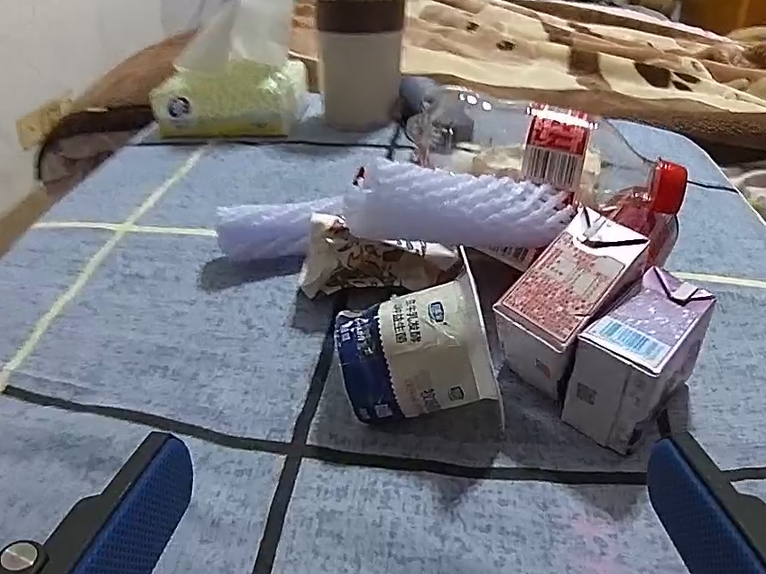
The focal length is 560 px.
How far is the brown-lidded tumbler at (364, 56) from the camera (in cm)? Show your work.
Actual span ≈ 7.4 cm
Endpoints: (318, 56), (401, 56)
Apparent span = 401 - 318 = 83 px
Distance = focal length * actual span / apparent span = 560 * 7.4 / 83 = 49.9 cm
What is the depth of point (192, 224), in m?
0.35
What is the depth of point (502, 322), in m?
0.23
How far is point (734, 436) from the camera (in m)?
0.22
